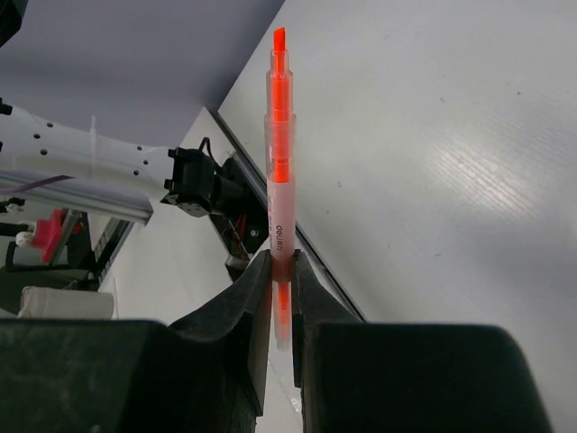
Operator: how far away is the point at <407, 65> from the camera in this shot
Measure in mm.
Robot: 447 mm
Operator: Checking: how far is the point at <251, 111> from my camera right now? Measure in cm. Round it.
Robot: 67 cm
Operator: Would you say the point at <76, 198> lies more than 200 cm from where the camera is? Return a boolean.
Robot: False
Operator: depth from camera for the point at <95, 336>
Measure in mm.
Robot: 33 mm
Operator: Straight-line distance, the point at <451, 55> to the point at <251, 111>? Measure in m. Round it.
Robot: 0.37 m
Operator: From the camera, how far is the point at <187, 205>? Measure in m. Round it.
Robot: 0.51 m
